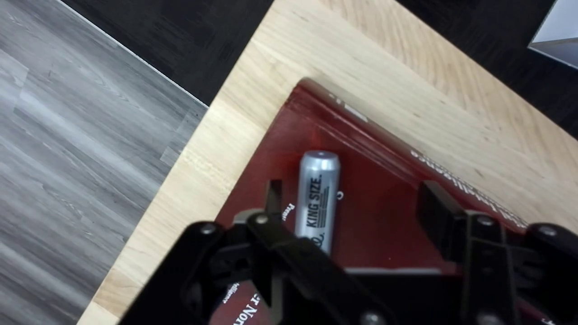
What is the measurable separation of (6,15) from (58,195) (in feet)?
2.172

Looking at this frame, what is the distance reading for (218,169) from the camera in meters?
0.235

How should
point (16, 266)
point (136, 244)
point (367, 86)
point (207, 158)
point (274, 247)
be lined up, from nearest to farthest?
point (274, 247) < point (367, 86) < point (207, 158) < point (136, 244) < point (16, 266)

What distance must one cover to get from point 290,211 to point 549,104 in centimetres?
115.8

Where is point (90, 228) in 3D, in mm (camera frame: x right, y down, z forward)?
(-805, 262, 1335)

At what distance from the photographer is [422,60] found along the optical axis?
199mm

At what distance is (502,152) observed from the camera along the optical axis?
0.678 feet

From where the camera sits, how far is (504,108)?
7.87 inches

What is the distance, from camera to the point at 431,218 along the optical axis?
14.9 centimetres

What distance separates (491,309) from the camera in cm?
7.2

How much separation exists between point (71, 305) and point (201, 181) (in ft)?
5.407

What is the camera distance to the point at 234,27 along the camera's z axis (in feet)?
3.446

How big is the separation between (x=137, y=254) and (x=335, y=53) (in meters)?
0.214

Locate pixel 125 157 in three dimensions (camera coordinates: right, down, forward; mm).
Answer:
(-612, -22, 1228)

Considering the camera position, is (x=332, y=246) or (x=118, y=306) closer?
(x=332, y=246)

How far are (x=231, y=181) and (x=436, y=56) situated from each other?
0.155m

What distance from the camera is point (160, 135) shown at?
118.5 centimetres

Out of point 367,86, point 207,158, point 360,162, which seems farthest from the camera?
point 207,158

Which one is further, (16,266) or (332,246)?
(16,266)

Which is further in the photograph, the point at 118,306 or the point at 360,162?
the point at 118,306

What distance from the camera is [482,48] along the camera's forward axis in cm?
99.0

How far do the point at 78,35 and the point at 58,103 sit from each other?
261mm

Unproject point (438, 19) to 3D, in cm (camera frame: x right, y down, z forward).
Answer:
(43.6, -42.4, 97.9)
